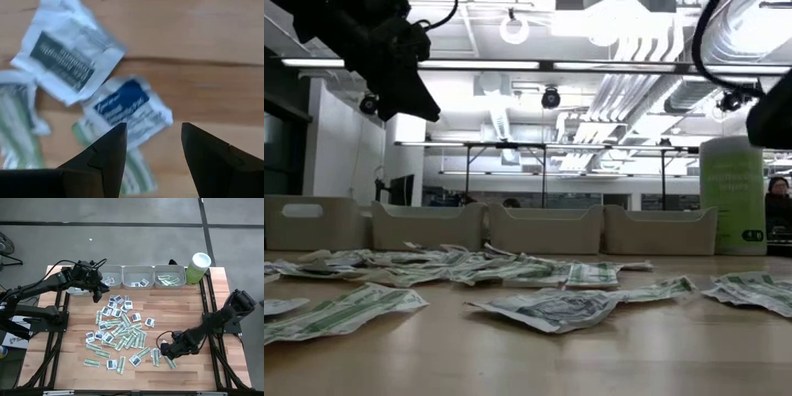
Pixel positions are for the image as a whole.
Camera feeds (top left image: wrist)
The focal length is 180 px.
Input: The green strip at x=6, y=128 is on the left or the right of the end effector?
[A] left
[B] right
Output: [A]
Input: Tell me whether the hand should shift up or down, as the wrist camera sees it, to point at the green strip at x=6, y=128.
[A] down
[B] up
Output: [A]
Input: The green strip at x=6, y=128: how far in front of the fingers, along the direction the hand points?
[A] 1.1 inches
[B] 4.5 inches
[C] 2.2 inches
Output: [A]
